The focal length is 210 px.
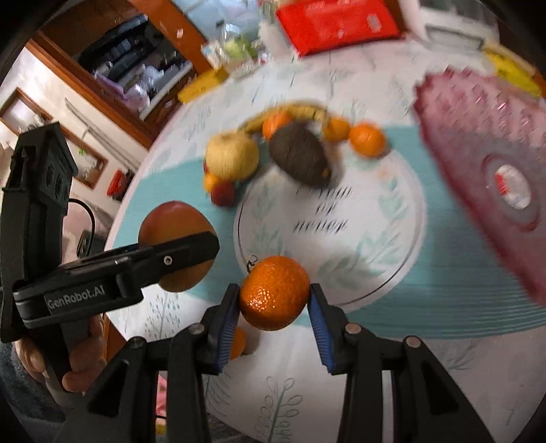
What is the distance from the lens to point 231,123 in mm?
354

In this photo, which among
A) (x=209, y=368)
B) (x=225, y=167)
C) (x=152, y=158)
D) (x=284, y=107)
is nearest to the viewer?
(x=209, y=368)

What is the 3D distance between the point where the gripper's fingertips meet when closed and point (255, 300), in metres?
0.032

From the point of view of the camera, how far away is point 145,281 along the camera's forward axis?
78 mm

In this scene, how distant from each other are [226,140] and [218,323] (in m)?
0.211

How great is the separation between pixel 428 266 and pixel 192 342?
17.2 cm

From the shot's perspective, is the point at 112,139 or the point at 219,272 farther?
the point at 112,139

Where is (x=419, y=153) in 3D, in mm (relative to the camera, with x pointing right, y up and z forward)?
(157, 87, 171)

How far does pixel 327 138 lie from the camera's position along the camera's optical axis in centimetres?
21.7

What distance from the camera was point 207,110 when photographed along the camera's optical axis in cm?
44.9

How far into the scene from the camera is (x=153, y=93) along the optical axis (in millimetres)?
1103

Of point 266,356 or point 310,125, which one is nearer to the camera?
point 266,356

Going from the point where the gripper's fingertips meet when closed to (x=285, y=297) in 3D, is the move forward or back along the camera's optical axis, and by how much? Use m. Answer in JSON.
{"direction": "back", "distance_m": 0.030}

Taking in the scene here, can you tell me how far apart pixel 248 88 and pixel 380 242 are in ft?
1.488

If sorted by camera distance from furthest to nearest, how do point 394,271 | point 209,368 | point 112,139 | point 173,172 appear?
point 112,139 > point 173,172 > point 394,271 > point 209,368

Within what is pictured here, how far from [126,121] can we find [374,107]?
1364 mm

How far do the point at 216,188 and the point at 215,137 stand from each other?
68 mm

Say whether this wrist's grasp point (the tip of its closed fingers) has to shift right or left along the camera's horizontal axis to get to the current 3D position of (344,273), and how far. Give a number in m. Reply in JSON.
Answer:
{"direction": "right", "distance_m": 0.059}

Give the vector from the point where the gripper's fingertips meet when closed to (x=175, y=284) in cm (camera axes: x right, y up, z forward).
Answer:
(-7.5, -0.1, 1.1)

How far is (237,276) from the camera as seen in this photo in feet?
0.698

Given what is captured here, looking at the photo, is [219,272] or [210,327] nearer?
[210,327]

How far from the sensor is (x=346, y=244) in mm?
176

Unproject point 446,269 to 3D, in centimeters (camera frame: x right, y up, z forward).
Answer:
(14.2, -2.8, 12.6)

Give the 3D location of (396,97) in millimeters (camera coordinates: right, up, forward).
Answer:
(176, 196, 212)

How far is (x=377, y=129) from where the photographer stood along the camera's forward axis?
0.171m

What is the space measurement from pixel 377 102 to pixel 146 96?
1591 millimetres

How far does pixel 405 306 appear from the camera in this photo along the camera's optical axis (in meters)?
0.133
